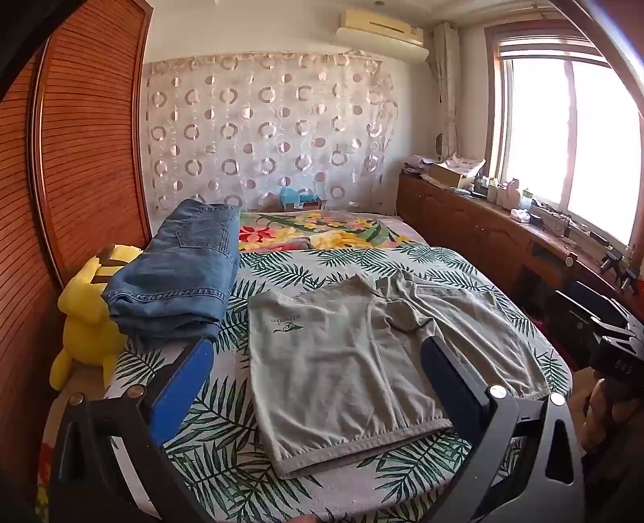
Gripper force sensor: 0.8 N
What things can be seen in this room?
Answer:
There is a bed with a leaf-print cover, a grey shirt, folded jeans, a yellow plush toy, a wooden wardrobe, a cluttered wooden cabinet, a window, a patterned curtain and an air conditioner.
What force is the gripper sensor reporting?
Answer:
0.8 N
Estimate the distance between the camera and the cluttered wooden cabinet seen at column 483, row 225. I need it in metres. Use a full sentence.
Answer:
The z-distance from the camera to the cluttered wooden cabinet seen at column 483, row 225 is 1.3 m.
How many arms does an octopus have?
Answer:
An octopus has eight arms.
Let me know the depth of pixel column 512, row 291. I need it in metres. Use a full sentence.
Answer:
The distance from the camera to pixel column 512, row 291 is 1.1 m.
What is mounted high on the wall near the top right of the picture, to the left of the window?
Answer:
It is a wall-mounted air conditioner.
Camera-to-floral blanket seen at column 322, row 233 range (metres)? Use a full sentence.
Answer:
The floral blanket seen at column 322, row 233 sits 1.2 m from the camera.
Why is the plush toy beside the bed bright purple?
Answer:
It isn't purple; it's yellow.
